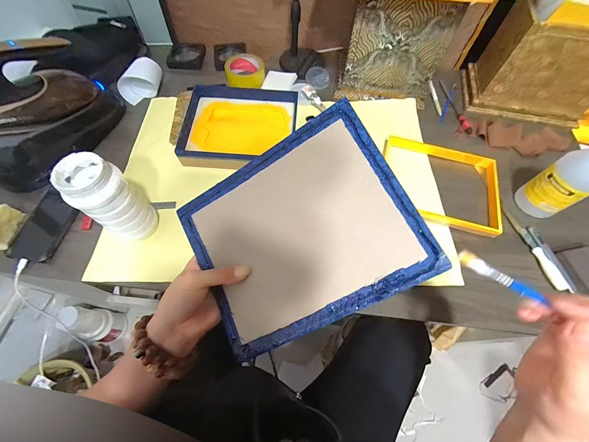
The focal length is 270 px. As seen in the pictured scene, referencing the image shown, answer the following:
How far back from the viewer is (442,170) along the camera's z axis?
0.581 meters

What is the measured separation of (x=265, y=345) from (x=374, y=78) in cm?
62.4

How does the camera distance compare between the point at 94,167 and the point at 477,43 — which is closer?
the point at 94,167

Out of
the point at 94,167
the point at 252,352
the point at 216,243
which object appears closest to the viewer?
the point at 252,352

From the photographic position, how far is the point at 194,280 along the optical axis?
0.303 m

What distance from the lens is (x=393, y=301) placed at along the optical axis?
1.506 feet

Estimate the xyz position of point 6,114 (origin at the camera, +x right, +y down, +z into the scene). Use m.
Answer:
(-0.506, -0.187, 0.470)

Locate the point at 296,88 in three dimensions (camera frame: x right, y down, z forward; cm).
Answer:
(0.5, -33.7, 67.9)

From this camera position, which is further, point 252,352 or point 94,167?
point 94,167

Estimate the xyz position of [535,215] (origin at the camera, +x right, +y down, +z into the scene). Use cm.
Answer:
(48.9, -1.1, 54.3)

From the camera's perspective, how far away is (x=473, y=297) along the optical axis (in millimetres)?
462

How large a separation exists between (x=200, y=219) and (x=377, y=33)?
0.519 meters

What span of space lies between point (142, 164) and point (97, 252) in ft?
0.639

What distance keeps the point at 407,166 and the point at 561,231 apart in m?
0.337

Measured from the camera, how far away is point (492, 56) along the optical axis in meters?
0.609

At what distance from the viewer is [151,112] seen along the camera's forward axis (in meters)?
0.624

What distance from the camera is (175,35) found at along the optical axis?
0.718m

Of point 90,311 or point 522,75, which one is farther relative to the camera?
point 90,311

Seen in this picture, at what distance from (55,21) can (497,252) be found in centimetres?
108.3

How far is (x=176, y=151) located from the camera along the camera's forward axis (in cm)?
54.4

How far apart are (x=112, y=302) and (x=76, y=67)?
0.853m

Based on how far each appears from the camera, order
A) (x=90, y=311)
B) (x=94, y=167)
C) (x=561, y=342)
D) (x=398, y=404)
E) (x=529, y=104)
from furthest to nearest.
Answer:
1. (x=90, y=311)
2. (x=529, y=104)
3. (x=398, y=404)
4. (x=94, y=167)
5. (x=561, y=342)

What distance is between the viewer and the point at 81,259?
546 millimetres
